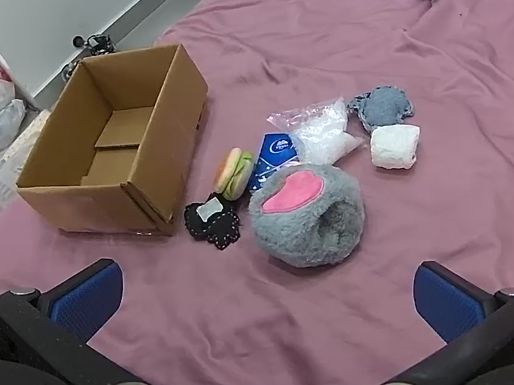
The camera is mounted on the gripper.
In the camera image, which way does the gripper travel when it goes straight from the white soft block at column 391, row 144 over to the pink heart: right or left?
Answer:
Left
Which way in the image should the white soft block at column 391, row 144 be dragged so it ends up nearer the blue tissue pack, left or right?
Answer:
Left
